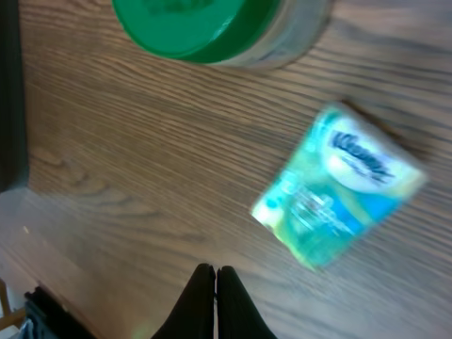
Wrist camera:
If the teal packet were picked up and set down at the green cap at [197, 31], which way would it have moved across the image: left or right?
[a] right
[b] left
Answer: [b]
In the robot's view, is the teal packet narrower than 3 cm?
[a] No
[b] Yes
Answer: [a]
